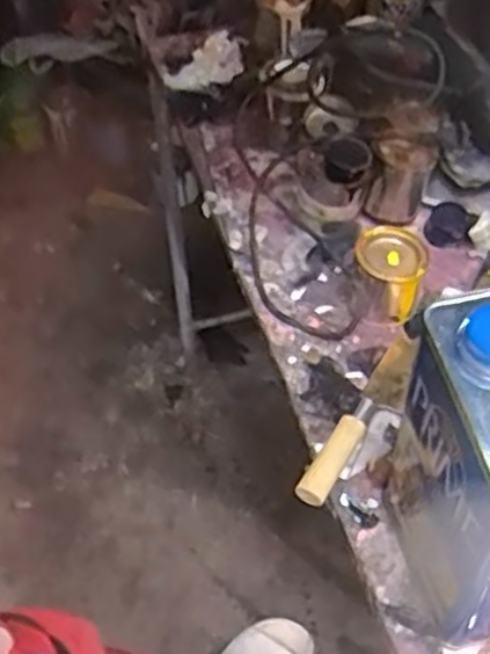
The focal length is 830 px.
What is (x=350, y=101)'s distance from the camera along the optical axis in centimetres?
103.7

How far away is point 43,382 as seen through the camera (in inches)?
69.53

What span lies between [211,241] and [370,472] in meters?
1.12

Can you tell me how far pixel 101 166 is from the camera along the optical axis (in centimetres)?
219.0

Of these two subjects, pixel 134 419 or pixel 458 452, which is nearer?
pixel 458 452

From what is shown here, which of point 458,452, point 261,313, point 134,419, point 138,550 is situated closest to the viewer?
point 458,452

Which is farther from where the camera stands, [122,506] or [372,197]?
[122,506]

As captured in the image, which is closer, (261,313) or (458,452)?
(458,452)

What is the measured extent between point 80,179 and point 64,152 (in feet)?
0.28

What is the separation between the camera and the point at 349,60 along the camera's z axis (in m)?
1.03

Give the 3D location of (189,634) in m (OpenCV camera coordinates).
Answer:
(-0.095, 0.515, 1.334)

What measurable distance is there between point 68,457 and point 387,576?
1031 mm

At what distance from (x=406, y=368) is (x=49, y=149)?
63.49 inches

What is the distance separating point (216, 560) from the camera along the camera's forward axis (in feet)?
4.73

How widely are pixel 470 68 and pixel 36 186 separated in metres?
1.41

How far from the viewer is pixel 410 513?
700 mm

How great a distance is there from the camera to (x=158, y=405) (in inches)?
66.33

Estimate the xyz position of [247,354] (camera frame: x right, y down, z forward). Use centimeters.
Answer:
(0.7, 6.3, 176.4)

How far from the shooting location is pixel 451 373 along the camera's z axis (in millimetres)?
517

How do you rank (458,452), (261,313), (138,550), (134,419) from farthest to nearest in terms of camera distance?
1. (134,419)
2. (138,550)
3. (261,313)
4. (458,452)

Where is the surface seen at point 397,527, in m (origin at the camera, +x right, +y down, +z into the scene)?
(0.136, 0.177, 0.709)

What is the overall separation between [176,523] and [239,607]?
7.69 inches

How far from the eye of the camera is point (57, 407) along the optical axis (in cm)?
171.5
